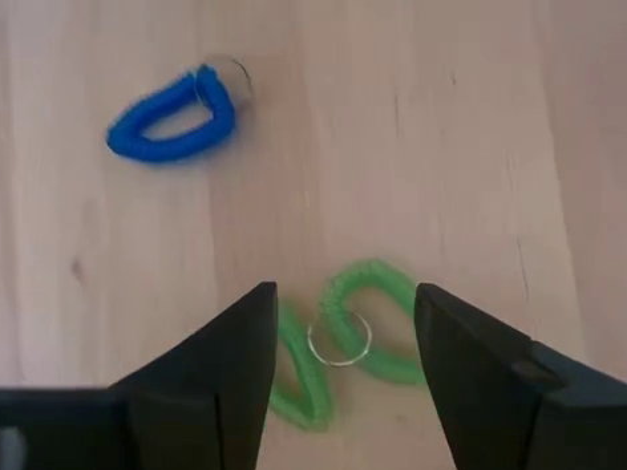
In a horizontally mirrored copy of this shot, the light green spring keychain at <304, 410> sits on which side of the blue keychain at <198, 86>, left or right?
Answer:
Left.
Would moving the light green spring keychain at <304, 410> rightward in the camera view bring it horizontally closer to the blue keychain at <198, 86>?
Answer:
No.
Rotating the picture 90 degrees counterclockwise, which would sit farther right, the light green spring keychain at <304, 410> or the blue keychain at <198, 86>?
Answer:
The light green spring keychain.
